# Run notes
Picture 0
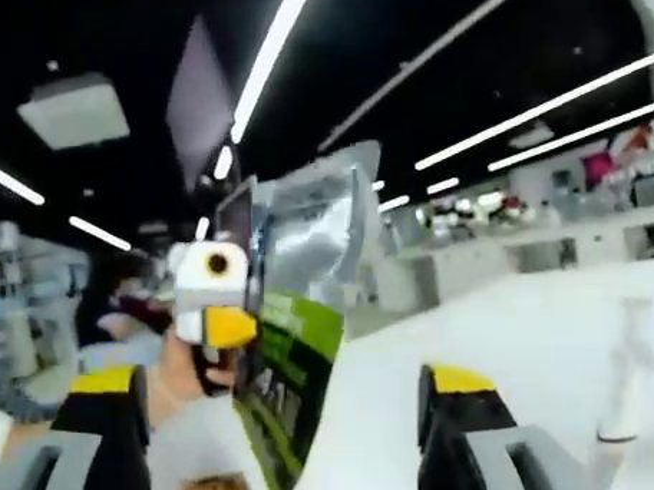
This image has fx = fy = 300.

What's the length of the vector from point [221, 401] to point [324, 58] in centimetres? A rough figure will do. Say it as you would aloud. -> Three hundred twenty centimetres.
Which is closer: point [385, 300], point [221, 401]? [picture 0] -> Point [221, 401].
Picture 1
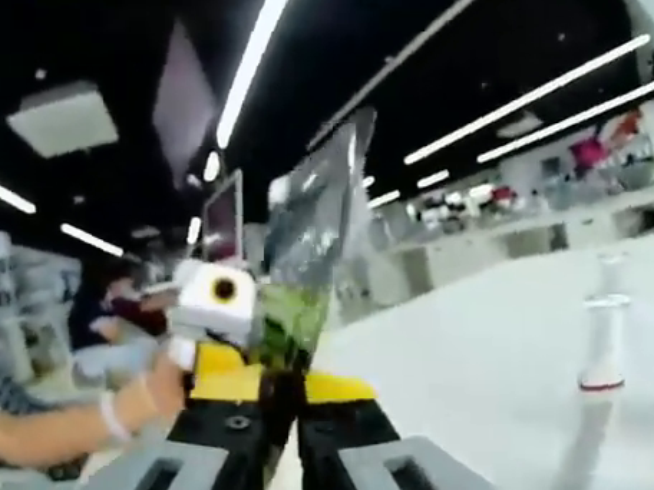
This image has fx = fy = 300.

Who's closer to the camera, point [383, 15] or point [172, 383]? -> Point [172, 383].
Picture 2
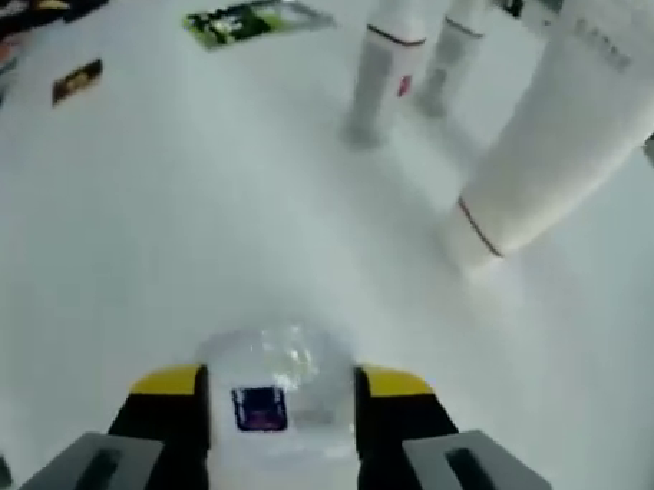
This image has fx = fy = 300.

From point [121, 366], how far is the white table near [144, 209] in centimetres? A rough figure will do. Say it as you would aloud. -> Nine centimetres.
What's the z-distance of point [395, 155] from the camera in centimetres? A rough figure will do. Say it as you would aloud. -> Twenty centimetres.
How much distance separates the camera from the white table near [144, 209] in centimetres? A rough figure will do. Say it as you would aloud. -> Sixteen centimetres.
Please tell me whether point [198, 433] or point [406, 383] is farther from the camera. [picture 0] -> Point [406, 383].
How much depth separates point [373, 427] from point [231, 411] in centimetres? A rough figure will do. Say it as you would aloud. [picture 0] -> Seven centimetres.
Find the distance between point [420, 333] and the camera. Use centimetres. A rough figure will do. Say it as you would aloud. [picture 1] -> Fifty centimetres.
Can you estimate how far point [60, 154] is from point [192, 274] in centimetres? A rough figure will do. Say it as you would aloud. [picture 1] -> Three hundred fifty-two centimetres.
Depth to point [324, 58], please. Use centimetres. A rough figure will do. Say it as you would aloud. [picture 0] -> Two hundred seventy-four centimetres.
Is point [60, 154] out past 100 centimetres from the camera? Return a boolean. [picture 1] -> True
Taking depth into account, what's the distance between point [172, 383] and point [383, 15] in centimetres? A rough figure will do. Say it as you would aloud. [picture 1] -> Three hundred eight centimetres.
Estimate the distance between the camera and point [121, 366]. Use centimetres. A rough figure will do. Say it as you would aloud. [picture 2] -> Twelve centimetres.
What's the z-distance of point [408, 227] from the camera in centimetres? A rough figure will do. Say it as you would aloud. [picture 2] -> Eighteen centimetres.
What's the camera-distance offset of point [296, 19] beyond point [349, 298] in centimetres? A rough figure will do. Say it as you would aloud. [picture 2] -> Thirteen centimetres.
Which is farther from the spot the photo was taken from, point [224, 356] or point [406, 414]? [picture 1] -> Point [406, 414].
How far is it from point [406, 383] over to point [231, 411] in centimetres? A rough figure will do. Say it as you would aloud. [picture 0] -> Twenty-five centimetres.
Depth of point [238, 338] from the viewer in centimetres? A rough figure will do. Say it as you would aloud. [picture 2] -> Thirteen centimetres.
